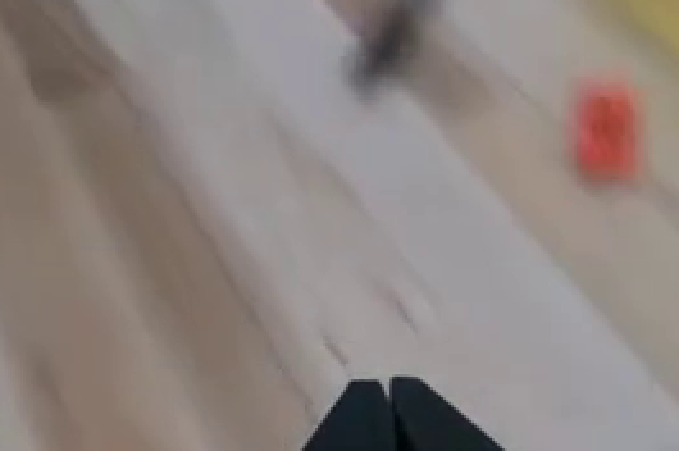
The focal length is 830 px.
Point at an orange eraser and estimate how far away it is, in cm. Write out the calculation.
Position in the image: (605, 103)
Edges: (572, 131), (639, 131)
Apparent span = 639 - 572 = 67 px
Physical span ~ 2.5 cm
Distance from the camera = focal length * physical span / apparent span = 830 * 2.5 / 67 = 31.0 cm
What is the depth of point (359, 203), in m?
0.30
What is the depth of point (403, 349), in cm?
26.8
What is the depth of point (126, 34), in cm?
36.1
